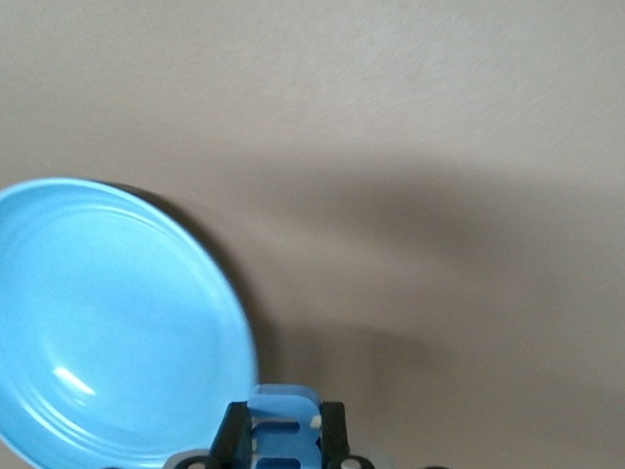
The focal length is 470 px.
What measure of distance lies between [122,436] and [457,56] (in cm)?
29.3

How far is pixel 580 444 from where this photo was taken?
0.806ft

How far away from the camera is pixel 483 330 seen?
0.242 m

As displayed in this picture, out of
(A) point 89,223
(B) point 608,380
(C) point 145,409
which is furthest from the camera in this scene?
(C) point 145,409

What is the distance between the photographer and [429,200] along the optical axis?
233 mm

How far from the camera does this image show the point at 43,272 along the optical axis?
11.14 inches

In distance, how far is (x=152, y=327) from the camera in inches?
10.86

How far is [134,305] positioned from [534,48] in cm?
24.6

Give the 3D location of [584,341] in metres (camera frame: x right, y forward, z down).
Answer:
(0.137, 0.233, 0.054)

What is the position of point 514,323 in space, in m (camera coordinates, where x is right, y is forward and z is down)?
(0.103, 0.238, 0.046)

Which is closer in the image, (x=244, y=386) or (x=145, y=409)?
(x=244, y=386)

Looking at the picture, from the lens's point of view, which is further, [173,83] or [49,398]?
[49,398]

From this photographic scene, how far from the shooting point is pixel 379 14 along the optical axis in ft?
0.718

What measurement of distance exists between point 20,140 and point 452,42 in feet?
0.789

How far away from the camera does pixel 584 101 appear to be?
210mm

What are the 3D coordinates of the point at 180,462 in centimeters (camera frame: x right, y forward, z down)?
(-3.4, 11.8, 5.8)

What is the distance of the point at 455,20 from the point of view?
0.213 metres

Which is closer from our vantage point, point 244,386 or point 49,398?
point 244,386

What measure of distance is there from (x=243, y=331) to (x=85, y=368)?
0.122 metres

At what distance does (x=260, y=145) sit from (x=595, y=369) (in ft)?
0.674

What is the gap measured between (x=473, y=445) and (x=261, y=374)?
0.414 feet

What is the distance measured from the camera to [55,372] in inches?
11.73

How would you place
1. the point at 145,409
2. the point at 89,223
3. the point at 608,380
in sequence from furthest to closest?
the point at 145,409 → the point at 89,223 → the point at 608,380
